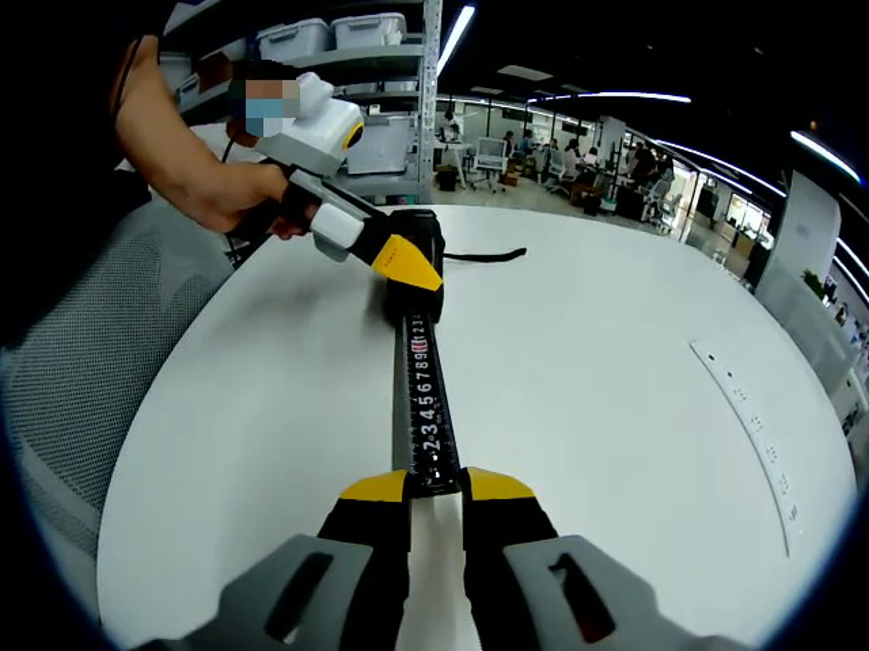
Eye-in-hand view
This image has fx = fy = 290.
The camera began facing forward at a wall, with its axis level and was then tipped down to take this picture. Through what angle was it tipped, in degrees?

39 degrees

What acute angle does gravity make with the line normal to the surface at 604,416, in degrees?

0 degrees

